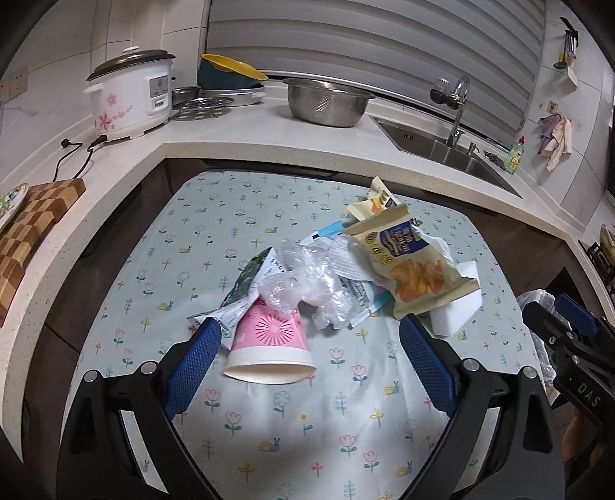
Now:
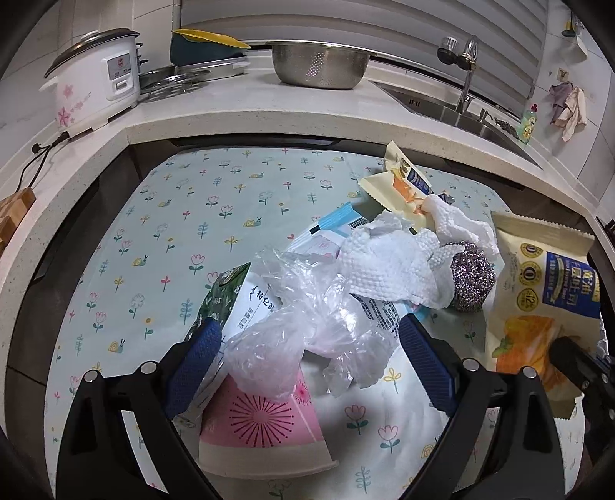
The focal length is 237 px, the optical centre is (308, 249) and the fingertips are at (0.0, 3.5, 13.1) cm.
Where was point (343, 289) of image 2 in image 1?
[328, 265]
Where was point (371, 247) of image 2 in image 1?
[350, 247]
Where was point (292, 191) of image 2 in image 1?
[299, 210]
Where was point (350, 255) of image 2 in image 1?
[336, 250]
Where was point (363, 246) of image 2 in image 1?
[344, 246]
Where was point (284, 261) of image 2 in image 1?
[296, 246]
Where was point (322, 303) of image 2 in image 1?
[315, 271]
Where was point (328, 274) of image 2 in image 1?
[321, 256]
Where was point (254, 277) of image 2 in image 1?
[274, 254]
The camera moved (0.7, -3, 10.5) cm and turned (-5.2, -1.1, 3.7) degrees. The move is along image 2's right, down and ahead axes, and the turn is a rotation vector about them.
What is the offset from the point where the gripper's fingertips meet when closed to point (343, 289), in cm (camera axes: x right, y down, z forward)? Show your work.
In image 1: (328, 265)
Lens distortion: small
Without the rotation = (328, 265) rotated by (5.2, 1.1, -3.7) degrees = (333, 242)
Parallax in y = 242 − 289 = -47 px
Pixels from centre = 242 − 249 = -7 px
Depth = (focal length × move down − pixels from centre × move ahead) ÷ parallax = (237 × (-3) − (-7) × 10.5) ÷ (-47) = (-711 − (-73.5)) ÷ (-47) = -637.5 ÷ (-47) = 13.6 cm
Right of the camera = (x − centre x) × depth ÷ focal length = (343 − 308) × 13.6 ÷ 237 = 2.0 cm
Down from the camera = (y − centre y) × depth ÷ focal length = (289 − 249) × 13.6 ÷ 237 = 2.3 cm
From the fingertips = (right, down, depth) − fingertips = (2.0, 2.3, 13.6) − (0.0, 3.5, 13.1) = (2.0, -1.2, 0.5) cm
Between the fingers? maybe
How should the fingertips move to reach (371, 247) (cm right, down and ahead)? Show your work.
In image 1: (350, 247)
Lens distortion: too large to triangulate
Estimated depth ≈ 16.8 cm
Right of the camera = (x − centre x) × depth ÷ focal length = (371 − 308) × 16.8 ÷ 237 = 4.5 cm
Down from the camera = (y − centre y) × depth ÷ focal length = (247 − 249) × 16.8 ÷ 237 = -0.1 cm
From the fingertips = (right, down, depth) − fingertips = (4.5, -0.1, 16.8) − (0.0, 3.5, 13.1) = (4.5, -3.6, 3.7) cm
Between the fingers? no
